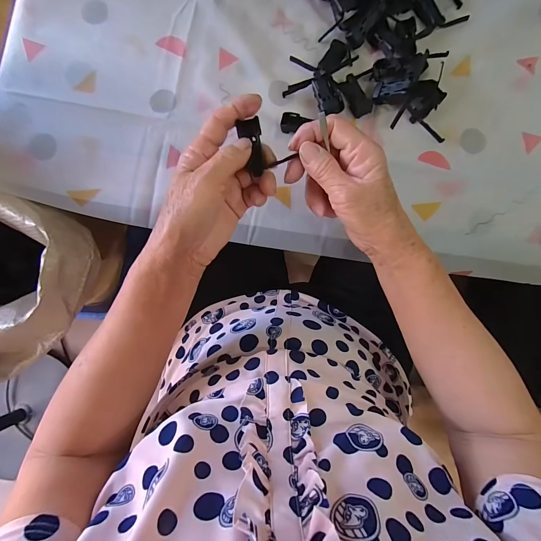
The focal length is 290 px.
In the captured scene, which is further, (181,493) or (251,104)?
(251,104)

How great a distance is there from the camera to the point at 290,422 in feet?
0.829

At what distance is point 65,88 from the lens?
34.7 centimetres

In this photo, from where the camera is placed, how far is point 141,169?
0.346 metres

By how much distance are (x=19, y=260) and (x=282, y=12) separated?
45.9cm

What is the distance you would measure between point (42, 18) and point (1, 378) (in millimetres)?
434

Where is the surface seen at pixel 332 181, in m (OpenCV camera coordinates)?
(0.051, -0.072, 0.240)

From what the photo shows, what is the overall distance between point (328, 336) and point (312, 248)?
10.9 centimetres

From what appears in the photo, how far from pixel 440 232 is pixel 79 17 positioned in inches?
19.86

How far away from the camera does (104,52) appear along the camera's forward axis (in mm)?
355

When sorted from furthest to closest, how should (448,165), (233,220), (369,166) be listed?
(448,165) → (233,220) → (369,166)

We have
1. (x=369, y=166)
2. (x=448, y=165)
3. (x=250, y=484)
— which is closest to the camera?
(x=250, y=484)

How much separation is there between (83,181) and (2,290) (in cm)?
17.9

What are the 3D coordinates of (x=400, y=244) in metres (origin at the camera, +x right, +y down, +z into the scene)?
(0.109, -0.021, 0.246)

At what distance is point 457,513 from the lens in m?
0.211

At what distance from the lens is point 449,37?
0.369m

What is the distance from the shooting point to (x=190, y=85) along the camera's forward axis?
13.95 inches

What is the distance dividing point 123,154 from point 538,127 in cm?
50.5

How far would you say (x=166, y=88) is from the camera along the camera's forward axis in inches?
13.89

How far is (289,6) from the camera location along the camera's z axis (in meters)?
0.366

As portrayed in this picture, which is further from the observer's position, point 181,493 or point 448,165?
point 448,165

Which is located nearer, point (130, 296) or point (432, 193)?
point (130, 296)

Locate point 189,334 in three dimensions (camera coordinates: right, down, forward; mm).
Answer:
(-113, 89, 410)
